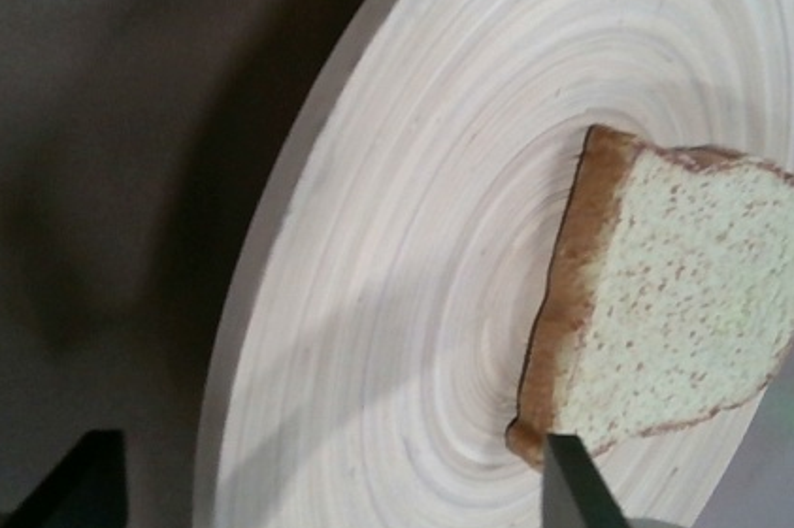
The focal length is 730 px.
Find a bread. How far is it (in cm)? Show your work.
Pixel: (685, 255)
Endpoints: (638, 435), (714, 149)
Size in the image = √((714 − 638)² + (435 − 149)²) = 296 px
Real size ≈ 11.1 cm
Depth = focal length × real size ÷ size in the image = 730 × 11.1 ÷ 296 = 27.4 cm
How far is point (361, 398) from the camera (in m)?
0.189
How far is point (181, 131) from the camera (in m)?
0.156
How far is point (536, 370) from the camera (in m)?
0.249
